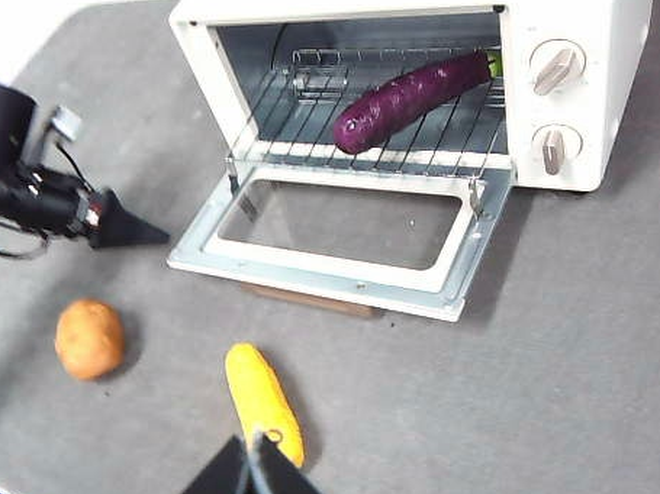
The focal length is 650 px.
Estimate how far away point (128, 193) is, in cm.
80.3
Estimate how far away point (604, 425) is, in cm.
46.2
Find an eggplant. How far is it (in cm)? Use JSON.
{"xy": [414, 99], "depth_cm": 55.2}
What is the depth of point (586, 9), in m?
0.421
